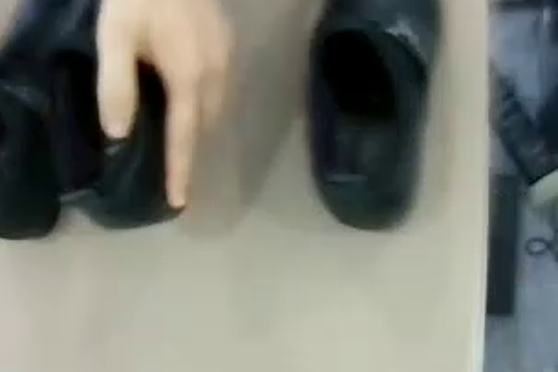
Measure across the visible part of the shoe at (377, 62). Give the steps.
True span ≈ 8.1 cm
Opposite edges: (311, 52), (430, 70)
Span in pixels = √((430 - 311)² + (70 - 52)²) = 120 px
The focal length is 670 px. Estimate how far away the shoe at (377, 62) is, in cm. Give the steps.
Depth = focal length · true span / span in pixels = 670 · 8.1 / 120 = 45.2 cm
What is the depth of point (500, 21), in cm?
141.7
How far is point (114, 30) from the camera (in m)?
0.389
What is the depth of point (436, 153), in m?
0.487
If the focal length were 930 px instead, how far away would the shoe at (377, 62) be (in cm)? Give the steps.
Depth = focal length · true span / span in pixels = 930 · 8.1 / 120 = 62.8 cm
